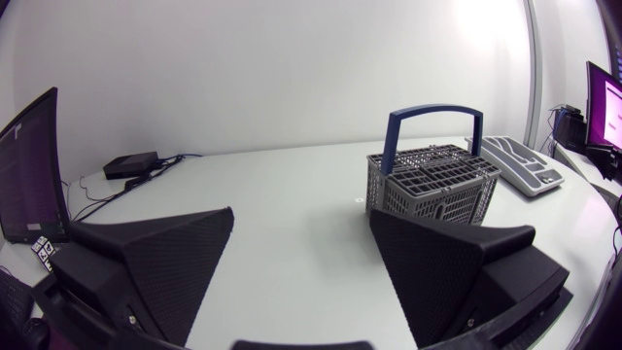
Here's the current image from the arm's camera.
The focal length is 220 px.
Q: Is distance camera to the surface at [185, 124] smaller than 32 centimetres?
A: no
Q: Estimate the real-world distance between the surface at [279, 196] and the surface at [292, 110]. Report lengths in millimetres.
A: around 367 millimetres
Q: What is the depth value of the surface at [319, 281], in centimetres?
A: around 27 centimetres
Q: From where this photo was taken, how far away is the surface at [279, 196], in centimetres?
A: around 49 centimetres
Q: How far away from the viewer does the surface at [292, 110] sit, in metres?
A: around 0.76 metres
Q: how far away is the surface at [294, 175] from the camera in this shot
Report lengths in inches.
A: around 23 inches
